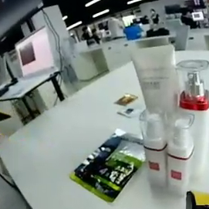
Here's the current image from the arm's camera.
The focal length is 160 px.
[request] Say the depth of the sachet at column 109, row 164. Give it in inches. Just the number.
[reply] 11.4
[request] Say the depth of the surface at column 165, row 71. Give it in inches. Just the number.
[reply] 7.3
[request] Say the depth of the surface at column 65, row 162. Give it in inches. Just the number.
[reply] 13.2
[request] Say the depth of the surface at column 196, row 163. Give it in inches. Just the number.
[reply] 7.5
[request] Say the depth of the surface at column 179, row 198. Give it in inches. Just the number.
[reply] 7.3
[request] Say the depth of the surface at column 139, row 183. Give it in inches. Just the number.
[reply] 9.3
